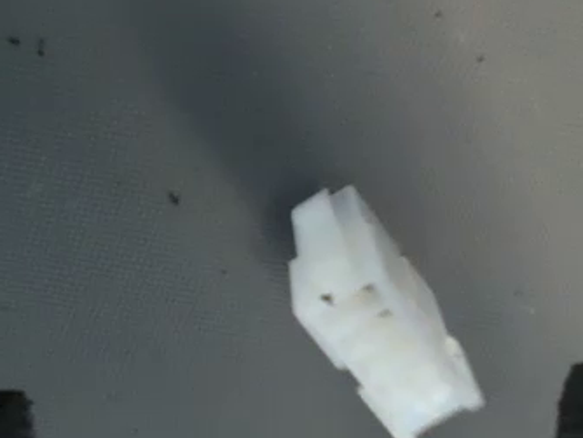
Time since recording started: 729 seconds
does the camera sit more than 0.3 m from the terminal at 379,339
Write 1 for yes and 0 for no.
0
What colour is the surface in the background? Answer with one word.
Grey
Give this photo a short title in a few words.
White plastic connector on a grey surface
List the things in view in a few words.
White plastic piece, dark specks, grey surface, black gripper tips
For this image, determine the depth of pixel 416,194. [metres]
~0.142 m
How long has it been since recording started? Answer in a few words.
729 seconds
